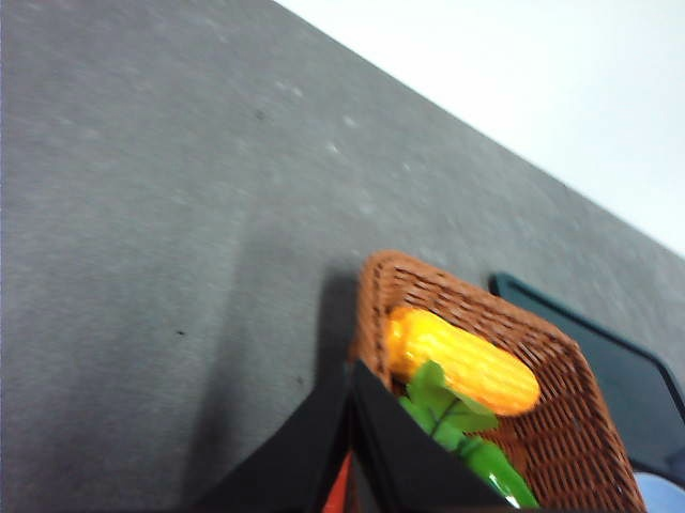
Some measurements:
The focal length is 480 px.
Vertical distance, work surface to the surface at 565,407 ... 0.045 m
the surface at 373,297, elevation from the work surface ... 0.065 m
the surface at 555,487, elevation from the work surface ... 0.025 m
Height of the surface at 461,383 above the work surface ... 0.049 m
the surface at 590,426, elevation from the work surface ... 0.055 m
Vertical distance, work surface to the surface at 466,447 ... 0.038 m
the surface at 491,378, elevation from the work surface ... 0.054 m
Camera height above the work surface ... 0.238 m
